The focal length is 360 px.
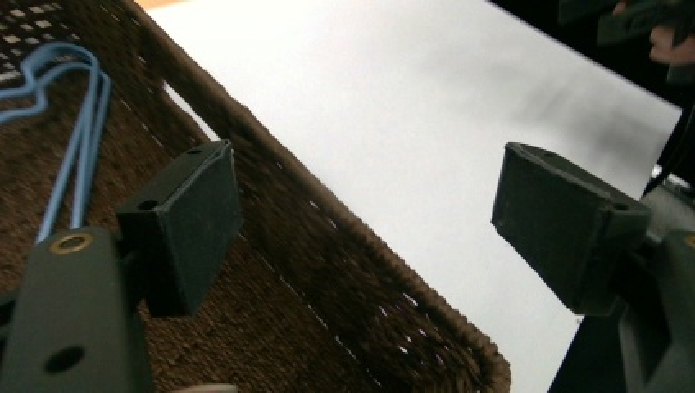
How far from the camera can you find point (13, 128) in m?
0.261

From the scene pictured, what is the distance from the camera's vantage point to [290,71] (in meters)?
0.366

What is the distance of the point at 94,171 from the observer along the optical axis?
25.3 centimetres

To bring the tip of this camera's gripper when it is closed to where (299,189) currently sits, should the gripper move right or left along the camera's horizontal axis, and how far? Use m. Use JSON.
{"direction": "left", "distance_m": 0.025}

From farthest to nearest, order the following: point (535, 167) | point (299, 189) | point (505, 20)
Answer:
point (505, 20), point (299, 189), point (535, 167)

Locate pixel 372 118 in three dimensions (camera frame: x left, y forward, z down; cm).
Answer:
(-2.5, 34.9, -7.7)

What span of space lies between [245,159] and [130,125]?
0.555 feet

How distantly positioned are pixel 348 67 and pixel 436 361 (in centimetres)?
32.6

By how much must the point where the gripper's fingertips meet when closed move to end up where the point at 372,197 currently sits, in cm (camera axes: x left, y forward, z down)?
(-1.6, 18.6, 0.5)

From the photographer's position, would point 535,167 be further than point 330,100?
No

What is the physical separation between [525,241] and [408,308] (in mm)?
54

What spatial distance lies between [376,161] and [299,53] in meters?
0.162

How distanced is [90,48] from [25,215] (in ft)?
0.486

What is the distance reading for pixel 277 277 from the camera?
9.32 inches

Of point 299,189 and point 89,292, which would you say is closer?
point 89,292

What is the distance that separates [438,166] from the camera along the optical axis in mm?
330

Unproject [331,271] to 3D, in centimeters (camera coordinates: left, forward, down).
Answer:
(0.7, 16.7, 3.5)

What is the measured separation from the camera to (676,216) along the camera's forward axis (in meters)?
1.365

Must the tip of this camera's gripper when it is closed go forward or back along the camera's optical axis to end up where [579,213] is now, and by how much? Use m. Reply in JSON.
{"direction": "back", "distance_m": 0.032}

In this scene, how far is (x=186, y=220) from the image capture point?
0.254ft

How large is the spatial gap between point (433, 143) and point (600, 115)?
25.0 centimetres

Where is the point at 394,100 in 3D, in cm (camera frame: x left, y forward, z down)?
(-4.9, 37.2, -10.1)

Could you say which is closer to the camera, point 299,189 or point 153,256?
point 153,256

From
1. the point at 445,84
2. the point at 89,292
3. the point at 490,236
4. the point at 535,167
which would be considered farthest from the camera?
the point at 445,84

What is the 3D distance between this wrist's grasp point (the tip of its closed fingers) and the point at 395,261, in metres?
0.037

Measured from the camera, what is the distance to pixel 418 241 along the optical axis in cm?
27.9

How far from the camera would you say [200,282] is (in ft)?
0.272
